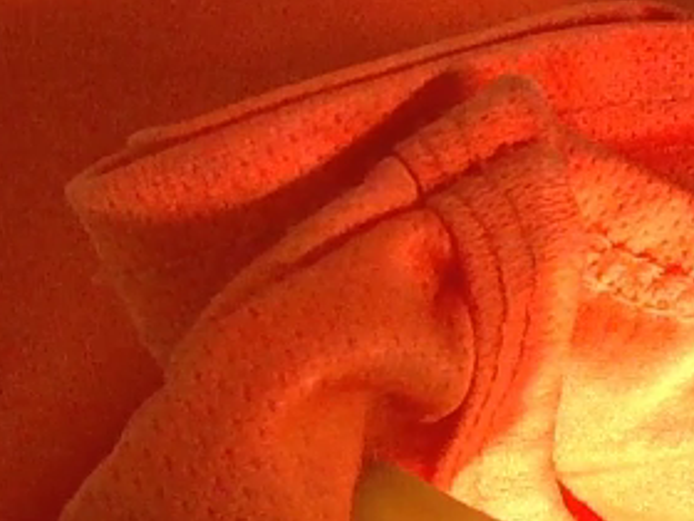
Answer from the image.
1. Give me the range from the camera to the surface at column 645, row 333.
Looks like 9.9cm.
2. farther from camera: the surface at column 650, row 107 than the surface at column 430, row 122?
yes
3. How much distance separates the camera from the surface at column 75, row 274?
Approximately 15.5cm.
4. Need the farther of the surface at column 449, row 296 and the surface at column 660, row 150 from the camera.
Looks like the surface at column 660, row 150.
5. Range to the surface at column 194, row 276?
Depth: 8.8cm.
